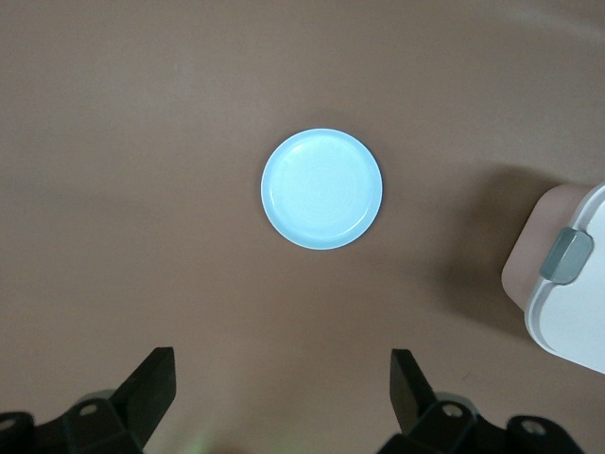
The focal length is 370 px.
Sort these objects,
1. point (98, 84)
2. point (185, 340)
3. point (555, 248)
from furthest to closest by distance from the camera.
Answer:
point (185, 340)
point (98, 84)
point (555, 248)

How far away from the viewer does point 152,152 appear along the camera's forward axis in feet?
1.930

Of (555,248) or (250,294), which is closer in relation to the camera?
(555,248)

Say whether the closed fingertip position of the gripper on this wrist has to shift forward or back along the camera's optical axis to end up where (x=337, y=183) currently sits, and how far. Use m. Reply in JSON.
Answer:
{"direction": "forward", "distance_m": 0.406}

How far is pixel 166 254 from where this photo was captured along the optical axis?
2.048 feet

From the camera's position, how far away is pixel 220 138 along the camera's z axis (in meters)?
0.576

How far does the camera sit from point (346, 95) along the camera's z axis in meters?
0.549

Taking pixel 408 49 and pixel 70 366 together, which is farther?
pixel 70 366

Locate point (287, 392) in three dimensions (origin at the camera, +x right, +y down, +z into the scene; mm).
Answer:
(-32, 293, 665)

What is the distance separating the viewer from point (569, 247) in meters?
0.417

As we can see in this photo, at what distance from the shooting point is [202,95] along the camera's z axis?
563 millimetres

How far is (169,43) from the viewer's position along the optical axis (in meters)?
0.551

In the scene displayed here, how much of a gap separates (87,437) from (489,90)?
607 mm

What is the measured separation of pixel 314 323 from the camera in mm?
633

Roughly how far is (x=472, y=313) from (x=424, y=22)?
1.505ft

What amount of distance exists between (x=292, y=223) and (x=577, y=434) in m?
0.624

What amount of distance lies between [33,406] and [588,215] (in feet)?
3.192

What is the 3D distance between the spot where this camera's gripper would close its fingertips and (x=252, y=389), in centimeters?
56.1

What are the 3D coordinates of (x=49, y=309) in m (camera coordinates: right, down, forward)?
(-0.467, 0.144, 0.663)

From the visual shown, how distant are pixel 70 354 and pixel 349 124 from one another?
2.144 feet

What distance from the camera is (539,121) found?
1.765 feet

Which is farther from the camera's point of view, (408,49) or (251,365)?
(251,365)

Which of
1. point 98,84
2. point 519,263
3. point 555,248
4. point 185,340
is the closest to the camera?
point 555,248

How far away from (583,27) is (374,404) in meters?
0.669

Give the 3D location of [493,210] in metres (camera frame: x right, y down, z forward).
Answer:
(0.295, -0.032, 0.571)

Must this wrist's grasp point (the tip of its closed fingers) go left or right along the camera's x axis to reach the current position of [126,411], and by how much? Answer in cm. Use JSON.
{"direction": "left", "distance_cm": 4.5}

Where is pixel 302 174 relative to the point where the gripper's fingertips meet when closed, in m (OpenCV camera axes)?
(0.006, -0.150, 0.407)
